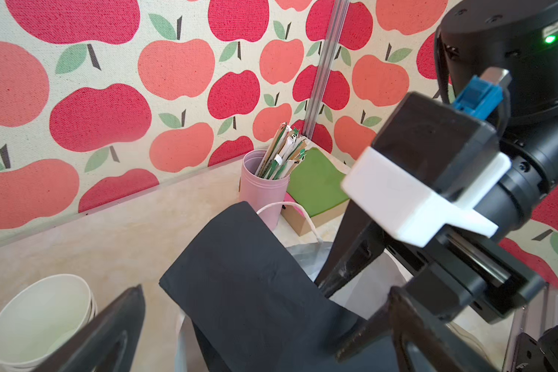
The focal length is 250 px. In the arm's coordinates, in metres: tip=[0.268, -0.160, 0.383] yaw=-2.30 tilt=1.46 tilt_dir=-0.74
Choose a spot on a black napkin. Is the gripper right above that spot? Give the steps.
Black napkin: at (251, 285)
Where the gripper would land: below the picture
Offset right in the picture ≈ 0.002 m
Offset up in the picture ≈ 0.050 m
Picture right, in the arm's axes = (cos(yaw), sin(yaw)) = (cos(-2.30), sin(-2.30)) = (-0.666, -0.746)
Picture up, in the arm's axes = (-sin(yaw), cos(yaw)) = (0.746, -0.666)
Move = offset right × picture right + offset up × picture up = 0.002 × (-0.666, -0.746) + 0.050 × (0.746, -0.666) = (0.036, -0.035) m
Target = tip + move = (0.268, -0.160) + (0.036, -0.035) = (0.304, -0.195) m
Length of the move = √(0.036² + (-0.035)²) = 0.050 m
Lined up (within 0.02 m)? 0.050 ≥ 0.02, so no
